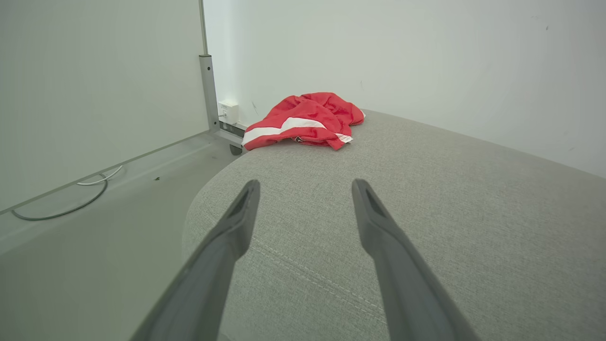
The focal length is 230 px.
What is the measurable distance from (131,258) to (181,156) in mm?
515

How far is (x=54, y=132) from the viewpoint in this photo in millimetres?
542

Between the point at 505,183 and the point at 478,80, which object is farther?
the point at 478,80

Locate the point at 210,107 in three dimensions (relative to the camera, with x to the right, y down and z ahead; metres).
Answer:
(-0.370, -0.290, 0.900)

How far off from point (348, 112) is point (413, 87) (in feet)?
1.068

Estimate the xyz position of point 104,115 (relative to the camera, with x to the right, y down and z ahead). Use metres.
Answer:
(-0.567, -0.184, 0.624)

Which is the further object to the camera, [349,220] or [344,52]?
[344,52]

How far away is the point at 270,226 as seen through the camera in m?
0.258

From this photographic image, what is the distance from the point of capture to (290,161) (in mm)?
342

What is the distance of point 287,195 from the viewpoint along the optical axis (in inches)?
11.26

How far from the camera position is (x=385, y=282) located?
7.0 cm

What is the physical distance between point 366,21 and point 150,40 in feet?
2.112

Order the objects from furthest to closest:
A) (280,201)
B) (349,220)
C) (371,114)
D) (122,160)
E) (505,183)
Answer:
(122,160) > (371,114) > (505,183) > (280,201) > (349,220)

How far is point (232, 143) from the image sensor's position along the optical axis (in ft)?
3.070

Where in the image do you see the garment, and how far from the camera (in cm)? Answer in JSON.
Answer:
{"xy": [305, 120], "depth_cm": 38.2}

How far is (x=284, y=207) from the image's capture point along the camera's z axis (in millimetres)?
274

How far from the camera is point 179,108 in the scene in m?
0.809

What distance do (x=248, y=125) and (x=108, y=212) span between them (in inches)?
24.51
